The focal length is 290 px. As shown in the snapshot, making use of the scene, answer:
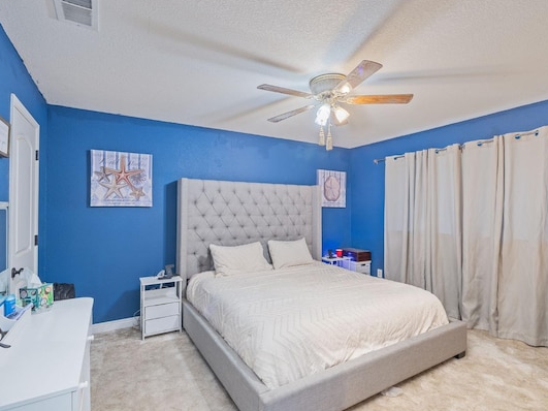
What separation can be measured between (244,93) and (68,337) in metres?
2.17

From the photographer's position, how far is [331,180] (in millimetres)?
4687

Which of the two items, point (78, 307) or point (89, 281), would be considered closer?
point (78, 307)

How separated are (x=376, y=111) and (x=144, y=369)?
329 centimetres

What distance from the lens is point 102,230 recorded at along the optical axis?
3.12m

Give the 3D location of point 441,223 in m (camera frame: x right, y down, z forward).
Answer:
(2.03, 0.22, 3.55)

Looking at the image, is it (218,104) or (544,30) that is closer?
(544,30)

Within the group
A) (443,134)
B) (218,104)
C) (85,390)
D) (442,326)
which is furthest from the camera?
(443,134)

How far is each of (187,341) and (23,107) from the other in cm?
239

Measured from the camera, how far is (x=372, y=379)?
6.48ft

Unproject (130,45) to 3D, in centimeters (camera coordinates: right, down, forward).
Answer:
(-93, -104, 188)

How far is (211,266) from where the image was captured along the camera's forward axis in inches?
135

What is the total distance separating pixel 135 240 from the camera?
3278 millimetres

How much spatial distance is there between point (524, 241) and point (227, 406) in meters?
3.09

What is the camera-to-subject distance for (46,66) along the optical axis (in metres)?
2.13

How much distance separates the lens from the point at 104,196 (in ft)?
10.2

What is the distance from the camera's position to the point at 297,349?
1.78 metres

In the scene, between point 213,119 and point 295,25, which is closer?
point 295,25

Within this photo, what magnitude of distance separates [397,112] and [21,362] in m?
3.49

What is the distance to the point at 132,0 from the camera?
4.85 feet

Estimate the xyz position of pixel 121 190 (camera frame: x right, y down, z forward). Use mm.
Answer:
(-1683, -165, 3192)

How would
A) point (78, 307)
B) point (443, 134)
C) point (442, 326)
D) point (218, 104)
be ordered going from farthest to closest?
point (443, 134)
point (218, 104)
point (442, 326)
point (78, 307)

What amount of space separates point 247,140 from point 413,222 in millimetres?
2455
